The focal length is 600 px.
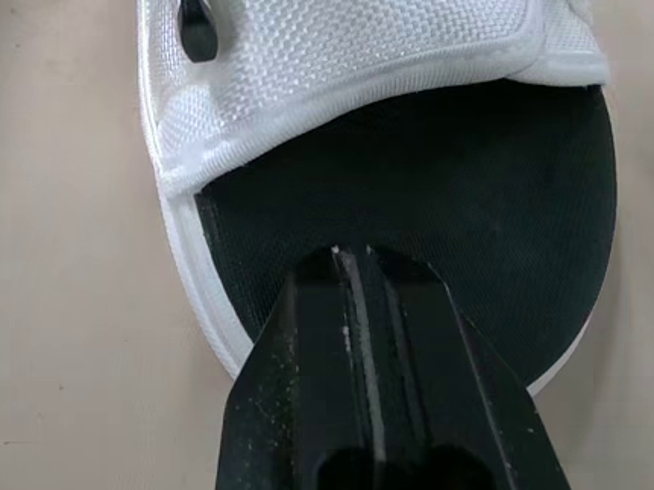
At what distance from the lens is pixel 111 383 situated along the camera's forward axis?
10.5cm

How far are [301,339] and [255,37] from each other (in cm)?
4.8

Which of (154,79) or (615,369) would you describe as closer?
(154,79)

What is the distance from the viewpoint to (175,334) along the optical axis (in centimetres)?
11.0

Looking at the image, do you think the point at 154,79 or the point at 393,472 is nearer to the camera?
the point at 393,472

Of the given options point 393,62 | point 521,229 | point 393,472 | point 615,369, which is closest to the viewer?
point 393,472

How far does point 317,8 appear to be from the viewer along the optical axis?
9.0 centimetres

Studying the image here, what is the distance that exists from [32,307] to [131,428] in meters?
0.028

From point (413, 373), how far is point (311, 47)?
0.052 m

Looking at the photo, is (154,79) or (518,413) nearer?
(518,413)

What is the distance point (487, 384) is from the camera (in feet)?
0.209

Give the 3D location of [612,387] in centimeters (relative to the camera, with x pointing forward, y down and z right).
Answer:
(14.1, 3.3, 6.6)

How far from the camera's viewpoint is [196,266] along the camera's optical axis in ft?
0.306

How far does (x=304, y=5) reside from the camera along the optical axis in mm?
90

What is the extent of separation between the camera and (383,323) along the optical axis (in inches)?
2.68

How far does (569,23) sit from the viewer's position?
0.122m

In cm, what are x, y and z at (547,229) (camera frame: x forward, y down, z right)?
(11.6, -0.3, 4.2)

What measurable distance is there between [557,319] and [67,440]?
0.089 m

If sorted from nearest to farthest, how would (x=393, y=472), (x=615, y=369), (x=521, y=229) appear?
(x=393, y=472)
(x=521, y=229)
(x=615, y=369)

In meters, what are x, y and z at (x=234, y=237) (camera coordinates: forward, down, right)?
(0.093, -0.001, -0.015)

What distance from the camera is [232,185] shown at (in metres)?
0.095

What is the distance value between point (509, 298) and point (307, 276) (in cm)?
4.9

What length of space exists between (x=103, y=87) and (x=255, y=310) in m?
0.064
